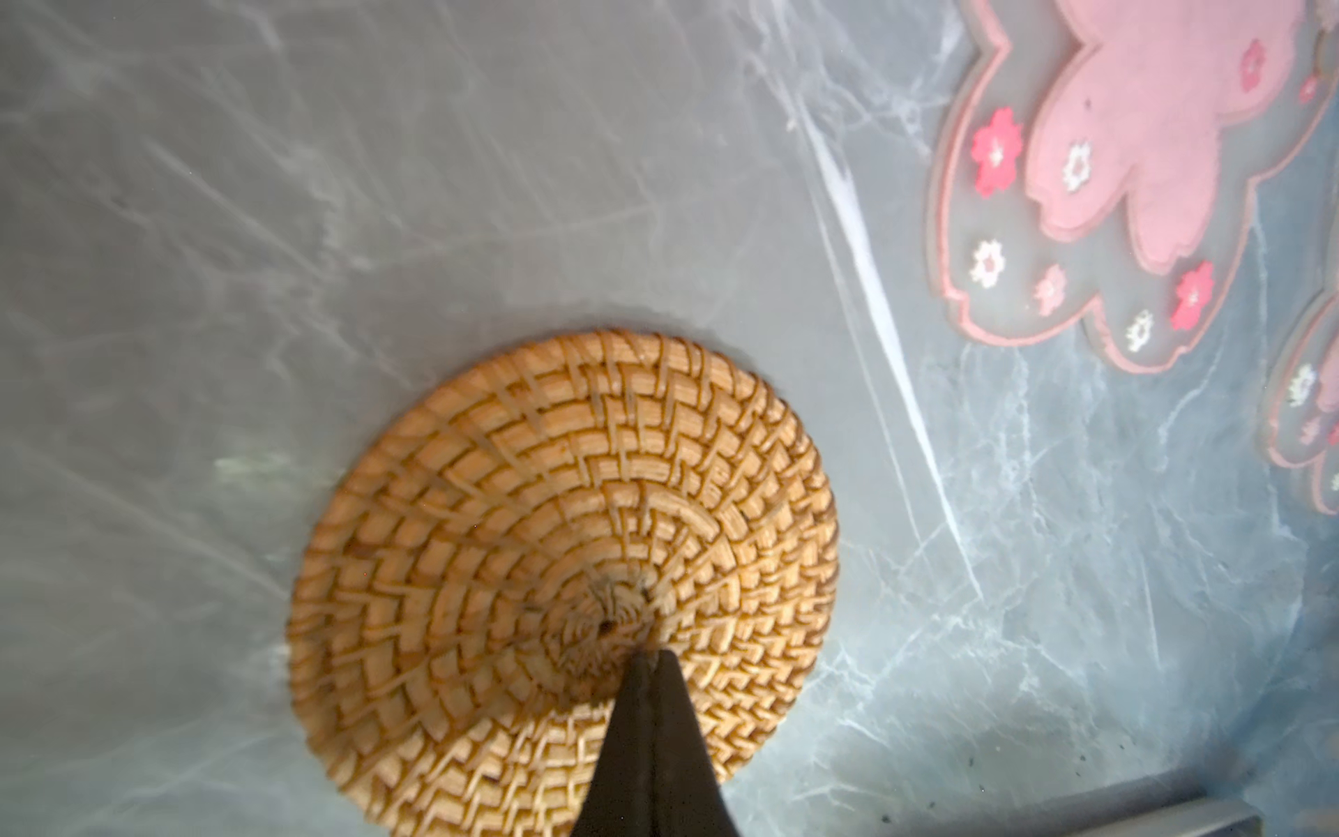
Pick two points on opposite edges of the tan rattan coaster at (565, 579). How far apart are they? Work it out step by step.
Actual size ~ 10.6 cm
Edge pixels: (290, 677), (829, 490)
Size in the image = sqrt((829 - 290)**2 + (677 - 490)**2) = 571 px
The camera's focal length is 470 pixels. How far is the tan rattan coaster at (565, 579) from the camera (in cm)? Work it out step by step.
Distance = focal length * actual size / size in the image = 470 * 10.6 / 571 = 8.7 cm
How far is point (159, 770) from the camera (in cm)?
7.5
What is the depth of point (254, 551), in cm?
7.3
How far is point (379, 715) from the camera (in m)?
0.08
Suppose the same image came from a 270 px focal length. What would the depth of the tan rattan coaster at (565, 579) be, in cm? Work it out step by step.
Distance = focal length * actual size / size in the image = 270 * 10.6 / 571 = 5.0 cm
